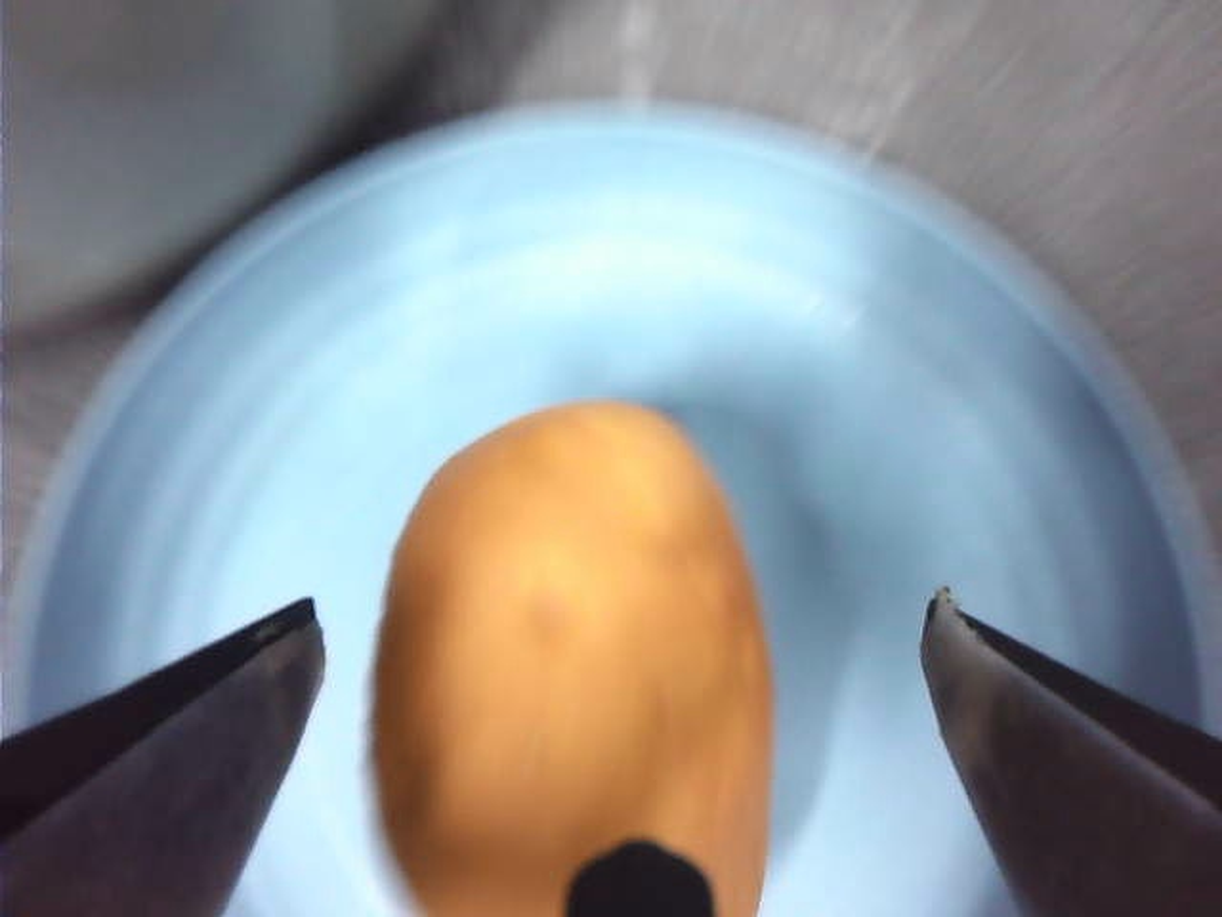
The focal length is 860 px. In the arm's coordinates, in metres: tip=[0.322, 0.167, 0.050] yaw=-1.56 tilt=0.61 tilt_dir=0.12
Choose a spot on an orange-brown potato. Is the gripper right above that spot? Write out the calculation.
Orange-brown potato: at (575, 698)
Where the gripper would land: (625, 622)
Gap right in the image ≈ -0.004 m
Gap up in the image ≈ -0.010 m
Image right, in the arm's axes = (cos(yaw), sin(yaw)) = (cos(-1.56), sin(-1.56)) = (0.011, -1.000)
Image up, in the arm's axes = (-sin(yaw), cos(yaw)) = (1.000, 0.011)
Move = gap right · image right + gap up · image up = -0.004 · (0.011, -1.000) + (-0.010) · (1.000, 0.011) = (-0.010, 0.004) m
Target = tip + move = (0.322, 0.167) + (-0.010, 0.004) = (0.312, 0.171) m
Distance to move = √((-0.010)² + 0.004²) = 0.011 m
Lined up (within 0.02 m)? 0.011 < 0.02, so yes
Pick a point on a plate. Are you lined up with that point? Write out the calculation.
Plate: at (913, 425)
Where the gripper would land: (625, 622)
Gap right in the image ≈ 0.053 m
Gap up in the image ≈ 0.039 m
Image right, in the arm's axes = (cos(yaw), sin(yaw)) = (cos(-1.56), sin(-1.56)) = (0.011, -1.000)
Image up, in the arm's axes = (-sin(yaw), cos(yaw)) = (1.000, 0.011)
Move = gap right · image right + gap up · image up = 0.053 · (0.011, -1.000) + 0.039 · (1.000, 0.011) = (0.040, -0.053) m
Target = tip + move = (0.322, 0.167) + (0.040, -0.053) = (0.362, 0.114) m
Distance to move = √(0.040² + (-0.053)²) = 0.066 m
Lined up (within 0.02 m)? 0.066 ≥ 0.02, so no
